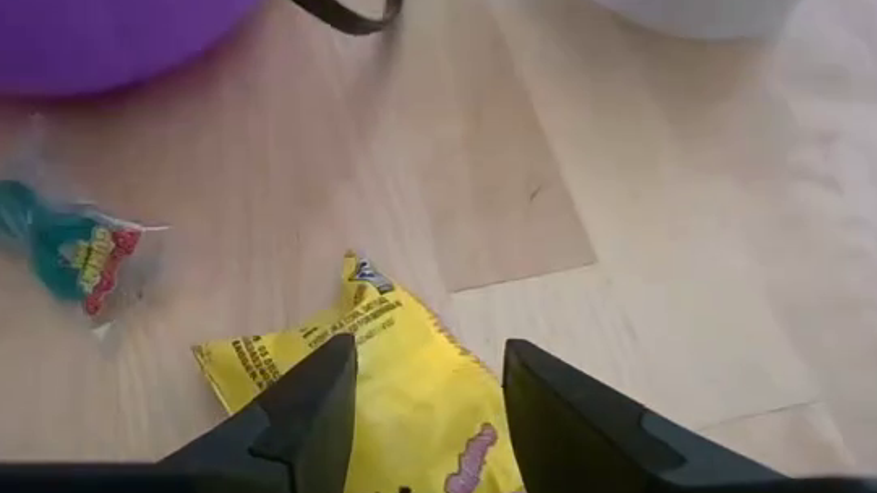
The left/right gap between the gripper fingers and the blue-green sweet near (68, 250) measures 97 mm to the left.
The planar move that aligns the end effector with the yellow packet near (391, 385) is 9 mm to the left and 15 mm down.
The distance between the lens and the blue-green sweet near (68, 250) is 142 mm.
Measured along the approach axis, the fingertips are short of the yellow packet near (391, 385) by 13 mm.
